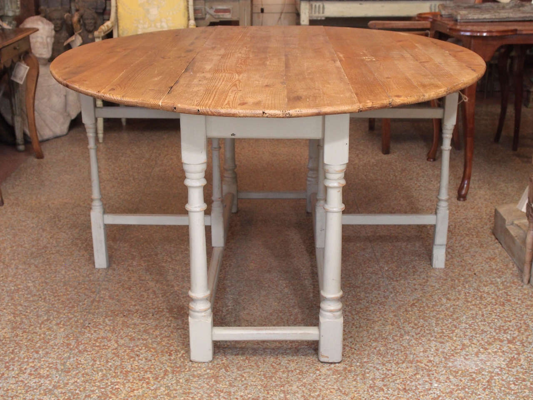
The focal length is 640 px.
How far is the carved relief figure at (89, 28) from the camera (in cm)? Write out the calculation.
Edges: (89, 9), (88, 43)
True span ≈ 21.9 cm
Span in the image = √((89 - 88)² + (43 - 9)²) = 34 px
Distance from the camera = focal length × true span / span in the image = 640 × 21.9 / 34 = 412.2 cm
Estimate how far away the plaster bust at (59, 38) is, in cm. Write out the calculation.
Edges: (48, 8), (55, 58)
True span ≈ 32.6 cm
Span in the image = √((55 - 48)² + (58 - 8)²) = 50 px
Distance from the camera = focal length × true span / span in the image = 640 × 32.6 / 50 = 417.3 cm
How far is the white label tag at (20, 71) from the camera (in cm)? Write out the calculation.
Edges: (23, 62), (15, 82)
True span ≈ 11.5 cm
Span in the image = √((23 - 15)² + (82 - 62)²) = 22 px
Distance from the camera = focal length × true span / span in the image = 640 × 11.5 / 22 = 334.5 cm
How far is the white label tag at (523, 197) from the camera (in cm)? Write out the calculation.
Edges: (527, 186), (523, 212)
True span ≈ 10.1 cm
Span in the image = √((527 - 523)² + (212 - 186)²) = 26 px
Distance from the camera = focal length × true span / span in the image = 640 × 10.1 / 26 = 248.6 cm
